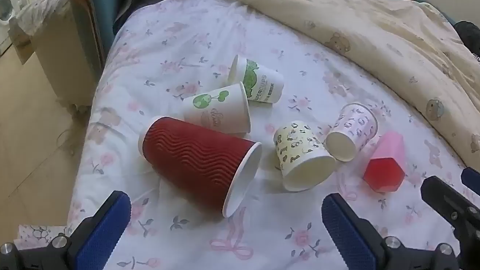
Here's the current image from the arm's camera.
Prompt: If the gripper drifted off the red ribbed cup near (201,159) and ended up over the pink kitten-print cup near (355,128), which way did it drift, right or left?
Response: right

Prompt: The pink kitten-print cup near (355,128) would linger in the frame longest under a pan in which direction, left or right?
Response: right

